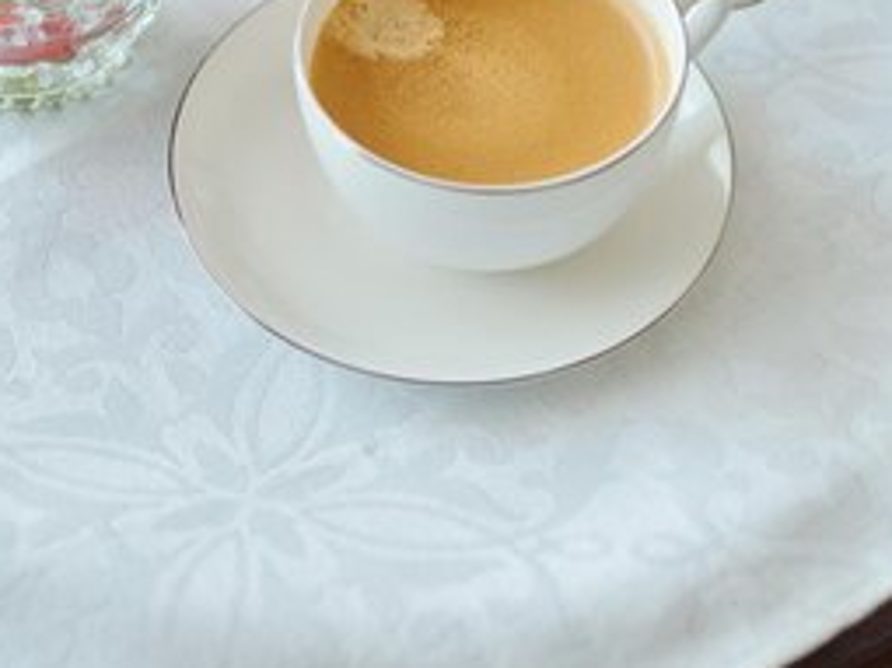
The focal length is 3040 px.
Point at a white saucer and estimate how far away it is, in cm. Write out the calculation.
Location: (383, 288)
Edges: (173, 183), (683, 295)
Span in the image = sqrt((683 - 173)^2 + (295 - 183)^2) = 522 px
True span ≈ 14.1 cm
Depth = focal length * true span / span in the image = 3040 * 14.1 / 522 = 82.1 cm
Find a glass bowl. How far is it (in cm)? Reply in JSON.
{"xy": [29, 22], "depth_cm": 83.5}
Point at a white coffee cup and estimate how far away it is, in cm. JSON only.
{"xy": [515, 204], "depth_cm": 77.8}
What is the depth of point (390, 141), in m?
0.80
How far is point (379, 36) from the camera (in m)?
0.83
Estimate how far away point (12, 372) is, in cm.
80.3
